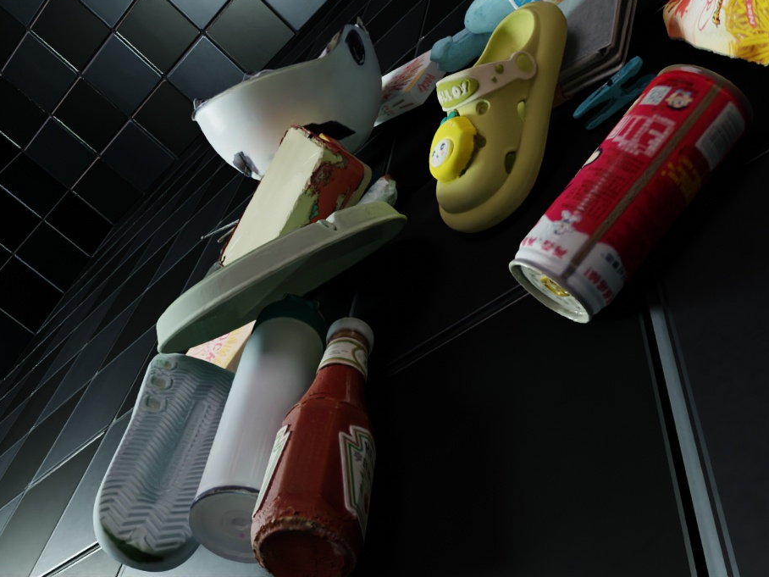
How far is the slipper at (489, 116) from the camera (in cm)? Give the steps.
Edges: (514, 9), (470, 232)
True size parallel to the image plane: about 16.9 cm
Apparent size = sqrt((514 - 470)^2 + (232 - 9)^2) = 227 px
Focal length: about 780 px
Distance = focal length * true size / apparent size = 780 * 16.9 / 227 = 58.1 cm
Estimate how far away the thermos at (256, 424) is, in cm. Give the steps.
Edges: (300, 297), (217, 554)
True size parallel to the image plane: about 19.8 cm
Apparent size = sqrt((300 - 217)^2 + (554 - 297)^2) = 270 px
Distance = focal length * true size / apparent size = 780 * 19.8 / 270 = 57.2 cm
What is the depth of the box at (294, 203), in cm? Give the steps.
Edges: (304, 127), (226, 266)
True size parallel to the image plane: about 15.8 cm
Apparent size = sqrt((304 - 226)^2 + (266 - 127)^2) = 159 px
Distance = focal length * true size / apparent size = 780 * 15.8 / 159 = 77.5 cm
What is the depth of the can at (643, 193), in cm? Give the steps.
Edges: (722, 76), (542, 304)
True size parallel to the image plane: about 15.0 cm
Apparent size = sqrt((722 - 542)^2 + (304 - 76)^2) = 290 px
Distance = focal length * true size / apparent size = 780 * 15.0 / 290 = 40.3 cm
